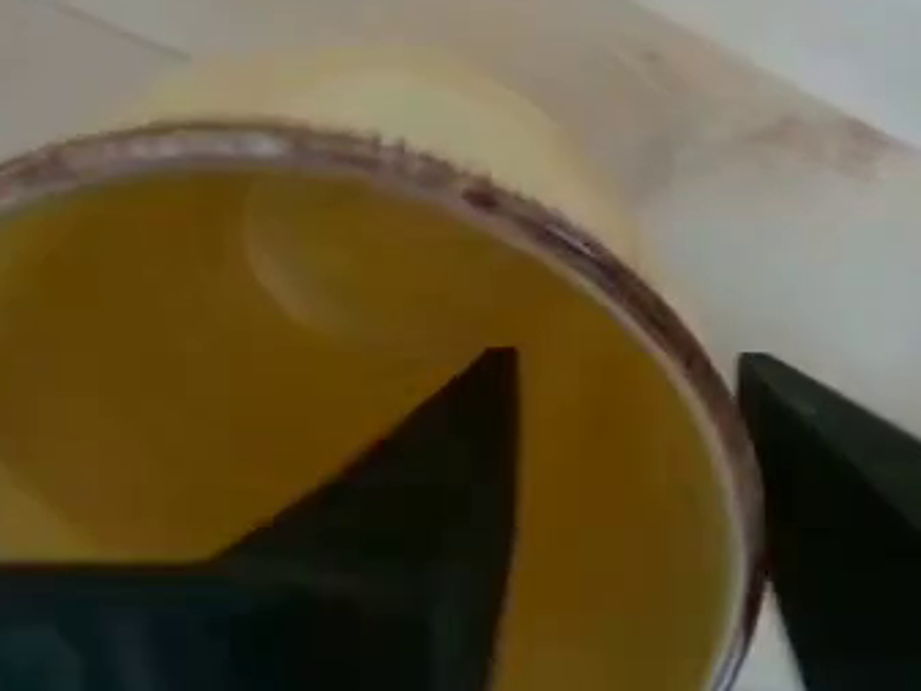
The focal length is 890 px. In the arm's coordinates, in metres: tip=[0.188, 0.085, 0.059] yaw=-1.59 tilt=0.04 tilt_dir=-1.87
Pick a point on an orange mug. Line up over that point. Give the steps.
Orange mug: pixel (252, 383)
Spot straight below the gripper: (582, 218)
Error right in the image ≈ -0.058 m
Error up in the image ≈ -0.021 m
Image right, in the arm's axes = (cos(yaw), sin(yaw)) = (cos(-1.59), sin(-1.59)) = (-0.019, -1.000)
Image up, in the arm's axes = (-sin(yaw), cos(yaw)) = (1.000, -0.019)
Move = error right × image right + error up × image up = -0.058 × (-0.019, -1.000) + (-0.021) × (1.000, -0.019) = (-0.020, 0.058) m
New position = tip + move = (0.188, 0.085) + (-0.020, 0.058) = (0.168, 0.143) m
Distance to move = √((-0.020)² + 0.058²) = 0.061 m
Already lined up (within 0.02 m)? 0.061 ≥ 0.02, so no
